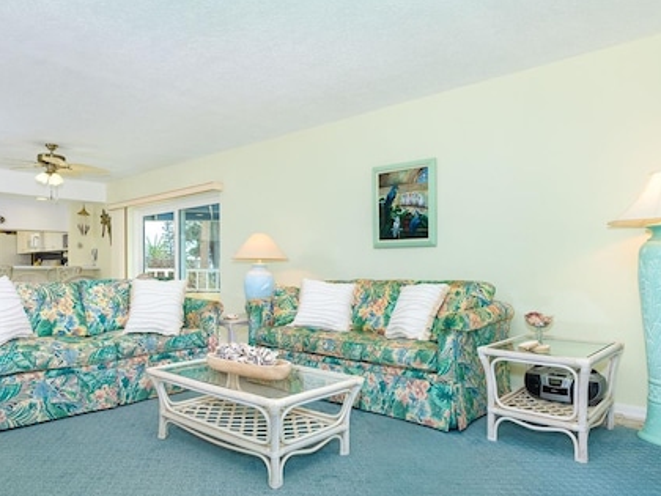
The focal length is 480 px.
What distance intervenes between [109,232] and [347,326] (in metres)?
5.40

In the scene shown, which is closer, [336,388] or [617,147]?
[336,388]

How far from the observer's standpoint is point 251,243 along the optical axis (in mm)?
4473

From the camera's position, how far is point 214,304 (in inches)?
151

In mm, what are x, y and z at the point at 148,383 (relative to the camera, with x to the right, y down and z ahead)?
(-1290, 966, 3383)

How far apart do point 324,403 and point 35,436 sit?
5.63 ft

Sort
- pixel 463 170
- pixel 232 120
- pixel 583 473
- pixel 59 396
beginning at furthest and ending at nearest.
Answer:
pixel 232 120, pixel 463 170, pixel 59 396, pixel 583 473

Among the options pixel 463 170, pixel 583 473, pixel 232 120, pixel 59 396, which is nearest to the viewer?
pixel 583 473

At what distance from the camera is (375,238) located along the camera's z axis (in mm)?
4147

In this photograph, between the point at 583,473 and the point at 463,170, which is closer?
the point at 583,473

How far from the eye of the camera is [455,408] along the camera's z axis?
2651 millimetres

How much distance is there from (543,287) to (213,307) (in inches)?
96.7

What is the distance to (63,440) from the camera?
8.41ft

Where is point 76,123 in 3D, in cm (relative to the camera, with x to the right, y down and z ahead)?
(-231, -112, 448)

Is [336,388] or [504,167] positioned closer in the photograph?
[336,388]

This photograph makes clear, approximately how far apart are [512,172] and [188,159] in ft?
13.5

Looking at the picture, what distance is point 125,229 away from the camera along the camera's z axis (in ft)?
23.4

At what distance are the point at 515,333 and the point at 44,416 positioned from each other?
3089 millimetres

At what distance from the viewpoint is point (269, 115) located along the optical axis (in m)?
4.34

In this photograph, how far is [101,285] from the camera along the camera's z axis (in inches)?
153

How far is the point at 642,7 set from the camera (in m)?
2.55

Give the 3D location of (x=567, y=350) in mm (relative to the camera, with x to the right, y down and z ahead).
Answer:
(1276, 554, 2547)

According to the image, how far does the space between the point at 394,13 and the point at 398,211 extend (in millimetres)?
1690
